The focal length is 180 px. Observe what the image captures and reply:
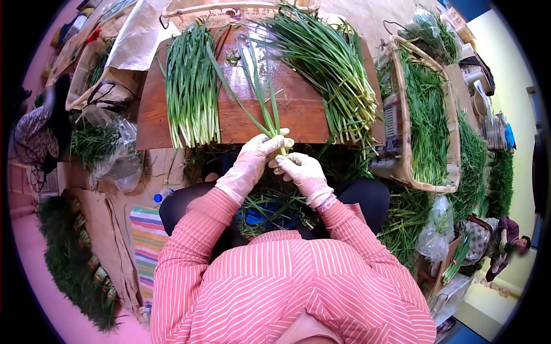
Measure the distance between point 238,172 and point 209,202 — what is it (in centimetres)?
7.6

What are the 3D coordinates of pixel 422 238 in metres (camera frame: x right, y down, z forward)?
(0.928, 0.412, 0.787)

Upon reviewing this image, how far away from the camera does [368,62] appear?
446mm

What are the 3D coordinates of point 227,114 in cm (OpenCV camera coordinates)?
(-13.1, -15.7, 42.8)

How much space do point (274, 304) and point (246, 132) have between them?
1.252 feet

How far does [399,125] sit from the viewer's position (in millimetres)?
510

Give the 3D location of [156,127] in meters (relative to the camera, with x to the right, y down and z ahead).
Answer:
(-0.355, -0.139, 0.415)

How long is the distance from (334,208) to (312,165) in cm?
9.7

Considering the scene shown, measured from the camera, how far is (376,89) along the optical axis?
0.44 metres

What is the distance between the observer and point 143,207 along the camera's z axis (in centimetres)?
70.9

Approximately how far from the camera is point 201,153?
74.8 centimetres

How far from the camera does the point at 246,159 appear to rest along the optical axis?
0.32 metres

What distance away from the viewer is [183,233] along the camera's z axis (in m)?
0.26

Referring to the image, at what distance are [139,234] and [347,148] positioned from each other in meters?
1.18

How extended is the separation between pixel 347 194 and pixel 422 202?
31.55 inches

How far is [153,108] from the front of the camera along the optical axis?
1.361ft

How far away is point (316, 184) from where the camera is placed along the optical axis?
0.33m

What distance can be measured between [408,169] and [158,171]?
1083mm
